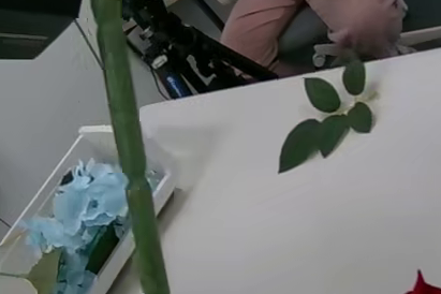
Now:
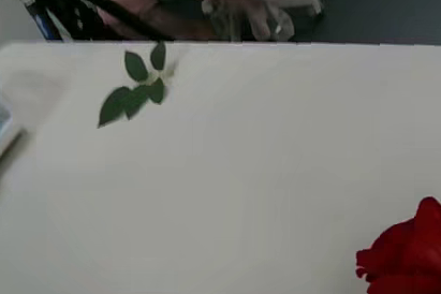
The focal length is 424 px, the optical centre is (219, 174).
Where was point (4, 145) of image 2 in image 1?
[161, 205]
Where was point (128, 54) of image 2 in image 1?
[310, 81]
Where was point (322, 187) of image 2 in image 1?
out of view
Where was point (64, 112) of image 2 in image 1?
[227, 161]
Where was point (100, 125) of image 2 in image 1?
[282, 170]
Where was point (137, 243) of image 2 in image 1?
out of view
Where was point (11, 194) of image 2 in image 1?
[176, 262]
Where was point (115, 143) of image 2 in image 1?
[312, 188]
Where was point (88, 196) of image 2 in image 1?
[291, 260]
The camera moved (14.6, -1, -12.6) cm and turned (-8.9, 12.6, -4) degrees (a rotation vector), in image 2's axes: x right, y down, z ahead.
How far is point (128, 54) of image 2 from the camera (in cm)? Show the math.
Same point in image 1: (310, 81)
Lens distortion: small
Without the rotation = (310, 81) rotated by (8.9, -12.6, 4) degrees = (226, 16)
Shift in x = 226 - 128 = 98 px
Pixels from centre = 226 - 219 = 7 px
Depth = (focal length * move right - pixels from centre * move ahead) / shift = (424 * 14.6 - 7 * (-12.6)) / 98 = (6190.4 - (-88.2)) / 98 = 6278.6 / 98 = 64.1 cm
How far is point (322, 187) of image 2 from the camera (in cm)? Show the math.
Same point in image 1: out of view, so can't triangulate
Estimated depth: about 38.7 cm
